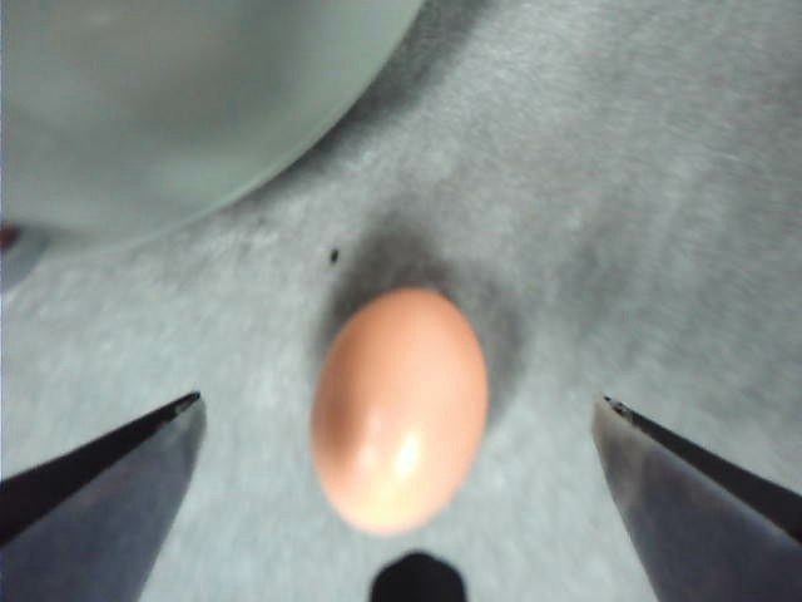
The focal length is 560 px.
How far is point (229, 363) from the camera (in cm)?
16.9
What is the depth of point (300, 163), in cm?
16.5
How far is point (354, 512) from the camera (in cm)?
13.5
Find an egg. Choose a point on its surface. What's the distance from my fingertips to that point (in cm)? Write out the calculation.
Where the fingertips would meet: at (410, 408), depth: about 13.4 cm
Egg: at (397, 409), depth: about 12.8 cm
Ahead = object depth - fingertip depth = 12.8 - 13.4 = -0.6 cm
Right of the fingertips: about -0.3 cm
Down from the fingertips: about -0.1 cm
Straight-line distance = sqrt(ahead^2 + right^2 + down^2) = sqrt((-0.6)^2 + (-0.3)^2 + (-0.1)^2) = 0.7 cm
